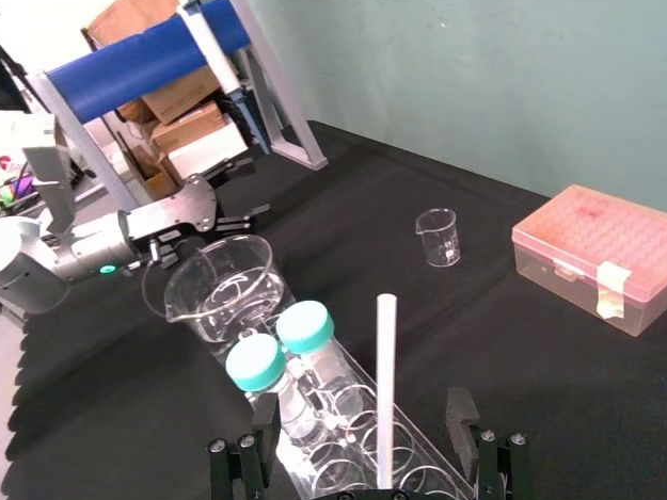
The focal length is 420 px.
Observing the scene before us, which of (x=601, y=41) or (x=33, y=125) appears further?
(x=601, y=41)

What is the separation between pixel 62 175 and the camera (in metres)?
0.353

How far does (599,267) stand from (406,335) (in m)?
0.165

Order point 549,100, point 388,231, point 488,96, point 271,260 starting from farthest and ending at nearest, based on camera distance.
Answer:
point 488,96, point 549,100, point 388,231, point 271,260

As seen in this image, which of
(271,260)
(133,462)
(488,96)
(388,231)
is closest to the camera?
(271,260)

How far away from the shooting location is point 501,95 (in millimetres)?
786

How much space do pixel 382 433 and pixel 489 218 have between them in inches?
13.78

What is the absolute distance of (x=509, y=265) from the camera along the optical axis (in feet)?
1.333

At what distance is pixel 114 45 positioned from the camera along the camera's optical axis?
53.8cm

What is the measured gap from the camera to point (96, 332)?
545mm

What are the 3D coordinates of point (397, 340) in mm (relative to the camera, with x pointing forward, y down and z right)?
(383, 83, 59)

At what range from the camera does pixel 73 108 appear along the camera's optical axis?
1.721 ft

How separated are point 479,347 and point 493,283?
0.247 feet

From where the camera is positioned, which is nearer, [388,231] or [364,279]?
[364,279]

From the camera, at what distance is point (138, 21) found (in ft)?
5.163

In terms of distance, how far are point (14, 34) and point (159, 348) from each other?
245.1 centimetres

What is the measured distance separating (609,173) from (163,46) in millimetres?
714

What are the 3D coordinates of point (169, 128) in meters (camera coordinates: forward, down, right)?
(1.733, -0.499, -0.673)

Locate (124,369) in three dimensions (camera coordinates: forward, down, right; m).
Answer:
(0.471, 0.135, -0.235)

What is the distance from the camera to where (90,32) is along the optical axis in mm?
1540

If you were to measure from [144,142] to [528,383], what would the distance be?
2.445 meters

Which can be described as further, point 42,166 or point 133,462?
point 133,462

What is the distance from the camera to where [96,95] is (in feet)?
1.757
